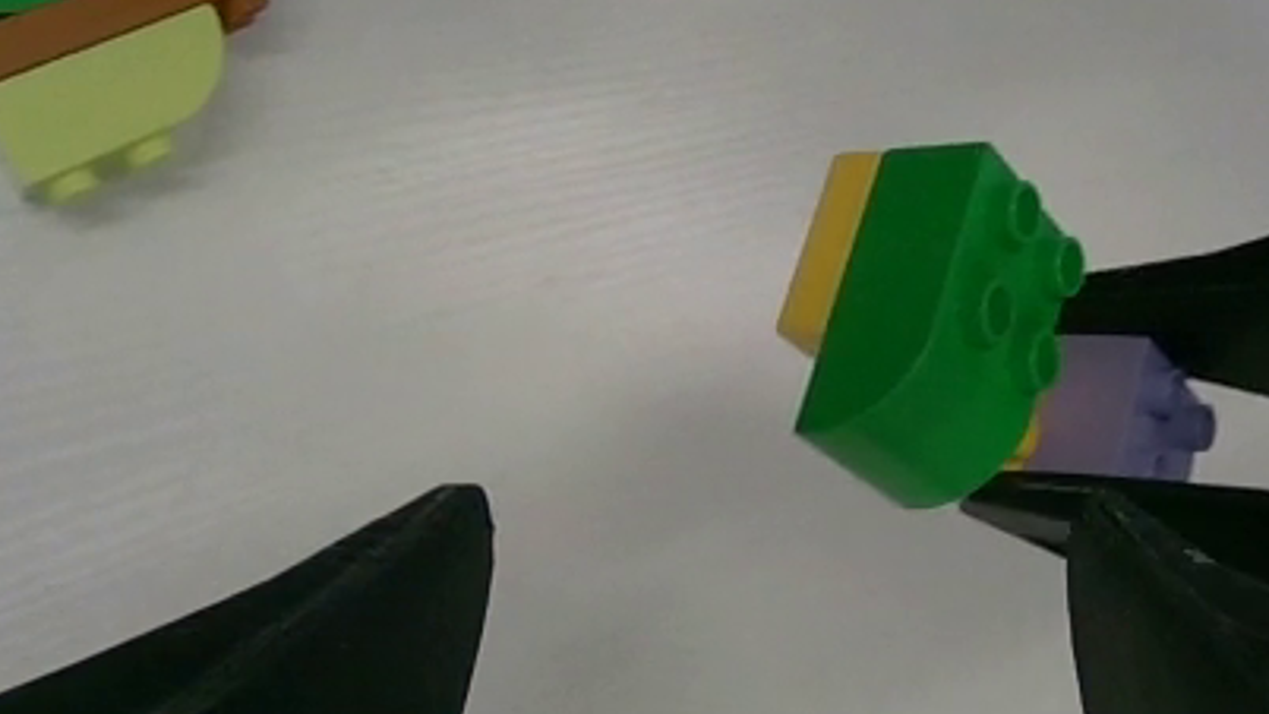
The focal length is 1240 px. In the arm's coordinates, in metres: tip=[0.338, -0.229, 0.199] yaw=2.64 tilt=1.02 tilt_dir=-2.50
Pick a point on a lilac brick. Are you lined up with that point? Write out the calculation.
Lilac brick: at (1125, 418)
Going straight down, the gripper lands at: (375, 448)
Gap right in the image ≈ 0.087 m
Gap up in the image ≈ 0.010 m
Image right, in the arm's axes = (cos(yaw), sin(yaw)) = (cos(2.64), sin(2.64)) = (-0.877, 0.481)
Image up, in the arm's axes = (-sin(yaw), cos(yaw)) = (-0.481, -0.877)
Move = gap right × image right + gap up × image up = 0.087 × (-0.877, 0.481) + 0.010 × (-0.481, -0.877) = (-0.081, 0.033) m
Goal = tip + move = (0.338, -0.229) + (-0.081, 0.033) = (0.257, -0.196) m
Distance to move = √((-0.081)² + 0.033²) = 0.087 m
Lined up (within 0.02 m)? 0.087 ≥ 0.02, so no
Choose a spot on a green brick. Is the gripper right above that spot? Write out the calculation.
Green brick: at (935, 364)
Going straight down, the gripper lands at: (375, 448)
Gap right in the image ≈ 0.030 m
Gap up in the image ≈ 0.019 m
Image right, in the arm's axes = (cos(yaw), sin(yaw)) = (cos(2.64), sin(2.64)) = (-0.877, 0.481)
Image up, in the arm's axes = (-sin(yaw), cos(yaw)) = (-0.481, -0.877)
Move = gap right × image right + gap up × image up = 0.030 × (-0.877, 0.481) + 0.019 × (-0.481, -0.877) = (-0.035, -0.002) m
Goal = tip + move = (0.338, -0.229) + (-0.035, -0.002) = (0.303, -0.231) m
Distance to move = √((-0.035)² + (-0.002)²) = 0.035 m
Lined up (within 0.02 m)? 0.035 ≥ 0.02, so no
